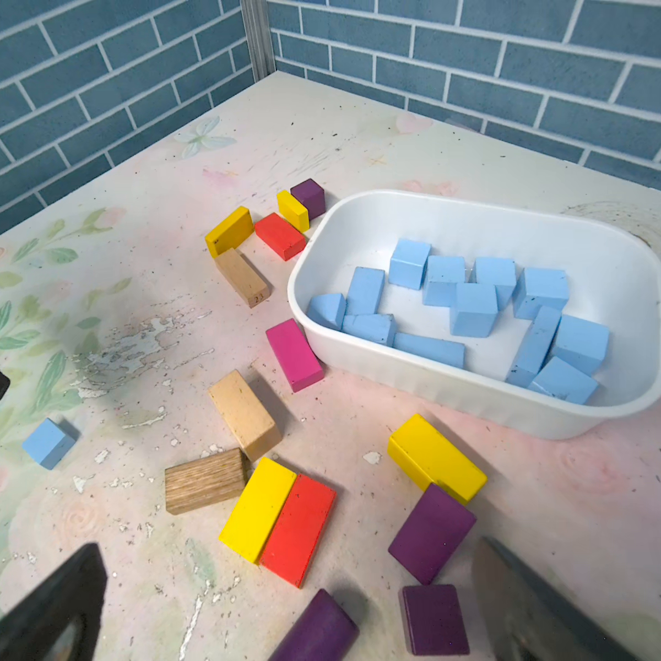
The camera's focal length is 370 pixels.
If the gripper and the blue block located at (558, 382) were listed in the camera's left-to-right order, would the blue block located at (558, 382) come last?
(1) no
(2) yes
(2) yes

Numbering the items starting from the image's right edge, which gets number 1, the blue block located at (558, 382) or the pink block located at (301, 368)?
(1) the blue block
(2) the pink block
(1) the blue block

